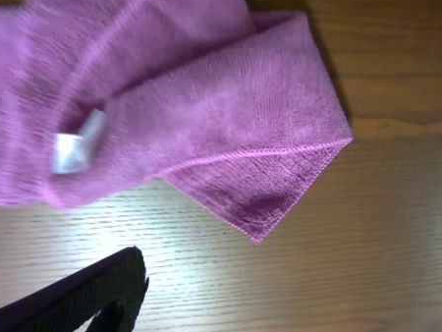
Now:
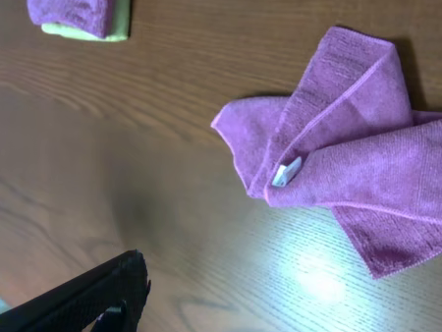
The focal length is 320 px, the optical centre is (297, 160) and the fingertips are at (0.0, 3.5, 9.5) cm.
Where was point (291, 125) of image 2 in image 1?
[49, 60]
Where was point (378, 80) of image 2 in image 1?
out of view
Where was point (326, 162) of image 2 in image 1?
[152, 108]
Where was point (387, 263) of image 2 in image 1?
[264, 217]
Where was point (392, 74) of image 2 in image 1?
out of view
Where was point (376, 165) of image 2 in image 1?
[227, 96]
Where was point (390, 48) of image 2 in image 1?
out of view
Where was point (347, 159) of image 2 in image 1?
[186, 95]
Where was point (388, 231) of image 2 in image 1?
[250, 178]
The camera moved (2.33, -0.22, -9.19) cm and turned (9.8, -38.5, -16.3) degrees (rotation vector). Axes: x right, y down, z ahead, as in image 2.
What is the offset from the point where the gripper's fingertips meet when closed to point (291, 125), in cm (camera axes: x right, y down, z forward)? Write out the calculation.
In image 1: (49, 60)
Lens distortion: small
Corrected for the turn = (49, 60) rotated by (-9.8, 38.5, 16.3) degrees = (324, 108)
Shift in x = 324 − 291 = 33 px
Pixels from centre = 324 − 297 = 27 px
Depth = (focal length × move right − pixels from centre × move ahead) / shift = (320 × 2.33 − 27 × (-9.19)) / 33 = (745.6 − (-248.13)) / 33 = 993.73 / 33 = 30.1 cm
Right of the camera = (x − centre x) × depth / focal length = (291 − 297) × 30.1 / 320 = -0.6 cm
Down from the camera = (y − centre y) × depth / focal length = (125 − 160) × 30.1 / 320 = -3.3 cm
From the fingertips = (right, down, depth) − fingertips = (-0.6, -3.3, 30.1) − (0.0, 3.5, 9.5) = (-0.6, -6.8, 20.6) cm
Between the fingers? no
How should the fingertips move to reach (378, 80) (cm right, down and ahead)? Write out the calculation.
In image 1: out of view, so can't triangulate
Estimated depth ≈ 25.7 cm
Right of the camera = (x − centre x) × depth / focal length = (378 − 297) × 25.7 / 320 = 6.5 cm
Down from the camera = (y − centre y) × depth / focal length = (80 − 160) × 25.7 / 320 = -6.4 cm
From the fingertips = (right, down, depth) − fingertips = (6.5, -6.4, 25.7) − (0.0, 3.5, 9.5) = (6.5, -9.9, 16.2) cm
Between the fingers? no
